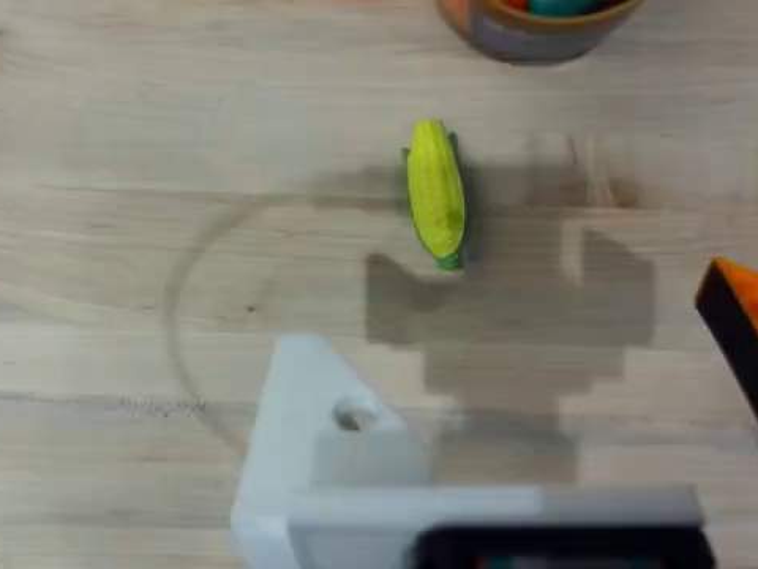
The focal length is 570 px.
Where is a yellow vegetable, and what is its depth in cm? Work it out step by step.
Position in the image: (436, 195)
Endpoints: (429, 121), (444, 269)
Apparent size = sqrt((444 - 429)^2 + (269 - 121)^2) = 149 px
Actual size: about 8.9 cm
Distance = focal length * actual size / apparent size = 570 * 8.9 / 149 = 34.0 cm
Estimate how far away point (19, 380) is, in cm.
37.8
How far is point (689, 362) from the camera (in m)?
0.38
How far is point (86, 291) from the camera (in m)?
0.38
